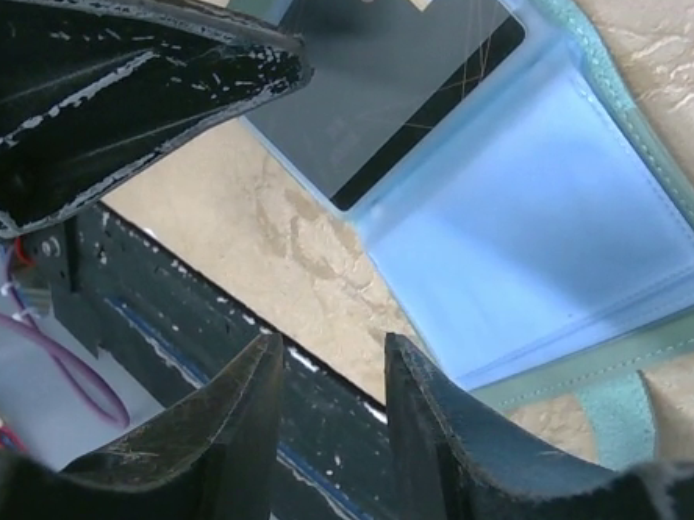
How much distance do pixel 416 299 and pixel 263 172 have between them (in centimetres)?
9.0

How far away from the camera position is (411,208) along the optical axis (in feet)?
0.624

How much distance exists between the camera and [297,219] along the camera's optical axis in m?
0.246

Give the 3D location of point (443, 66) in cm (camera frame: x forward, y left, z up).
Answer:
(16.3, -2.5, 5.1)

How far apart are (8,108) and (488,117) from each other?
0.114 m

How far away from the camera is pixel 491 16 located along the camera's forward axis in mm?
151

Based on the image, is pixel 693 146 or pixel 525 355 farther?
pixel 525 355

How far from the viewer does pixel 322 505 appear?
0.290 metres

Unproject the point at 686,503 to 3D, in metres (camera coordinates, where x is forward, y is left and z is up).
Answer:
(0.032, -0.018, -0.013)

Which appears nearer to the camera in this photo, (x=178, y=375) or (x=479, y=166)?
(x=479, y=166)

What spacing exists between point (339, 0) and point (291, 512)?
248 mm

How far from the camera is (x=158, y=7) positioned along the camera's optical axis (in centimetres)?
12.2

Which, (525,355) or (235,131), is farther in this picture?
(235,131)

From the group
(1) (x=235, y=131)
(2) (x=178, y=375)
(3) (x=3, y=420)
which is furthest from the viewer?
(3) (x=3, y=420)

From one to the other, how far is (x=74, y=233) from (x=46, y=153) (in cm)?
27.5

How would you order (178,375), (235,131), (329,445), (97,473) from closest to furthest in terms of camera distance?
(97,473)
(235,131)
(329,445)
(178,375)

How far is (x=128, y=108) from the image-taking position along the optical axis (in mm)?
138

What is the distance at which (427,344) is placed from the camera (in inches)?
8.15

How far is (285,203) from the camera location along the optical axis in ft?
0.816

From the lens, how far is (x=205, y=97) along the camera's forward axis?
0.142 meters

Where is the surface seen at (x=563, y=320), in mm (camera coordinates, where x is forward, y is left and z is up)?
(166, -58, -16)

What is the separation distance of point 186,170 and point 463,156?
0.161 metres

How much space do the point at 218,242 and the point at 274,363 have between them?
17.5cm
